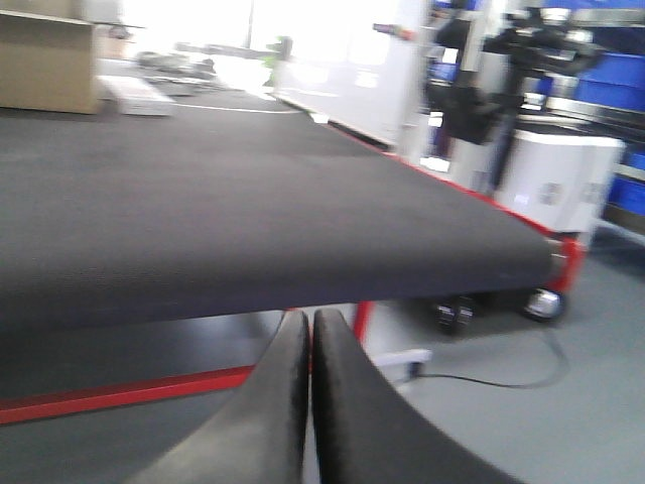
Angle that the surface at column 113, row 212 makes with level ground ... 0°
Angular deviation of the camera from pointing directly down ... 68°
